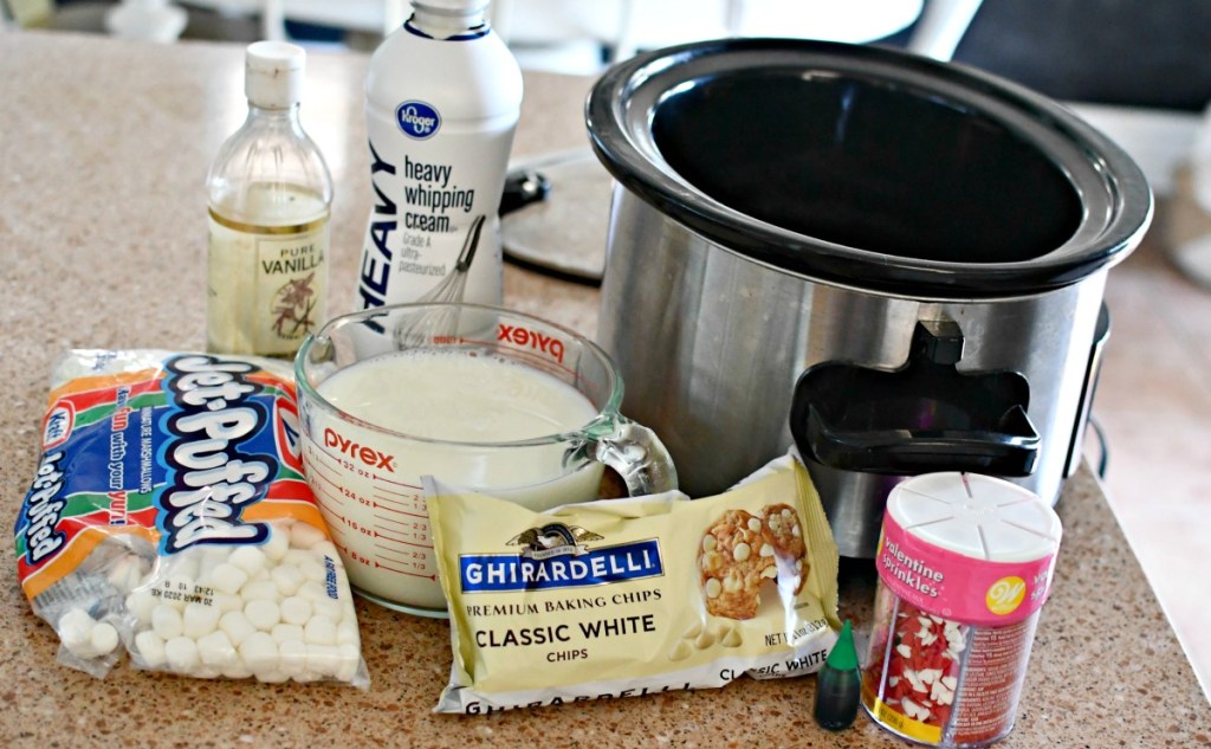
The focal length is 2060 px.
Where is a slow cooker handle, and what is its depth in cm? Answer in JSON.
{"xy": [917, 412], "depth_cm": 96.2}
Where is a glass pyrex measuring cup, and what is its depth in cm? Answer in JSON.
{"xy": [400, 459], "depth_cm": 90.7}
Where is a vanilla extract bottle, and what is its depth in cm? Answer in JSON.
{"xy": [269, 215], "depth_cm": 103.9}
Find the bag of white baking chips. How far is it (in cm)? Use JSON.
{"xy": [633, 592], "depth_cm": 90.0}
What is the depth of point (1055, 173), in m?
1.058
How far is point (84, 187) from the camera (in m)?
1.340
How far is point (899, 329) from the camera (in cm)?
92.3
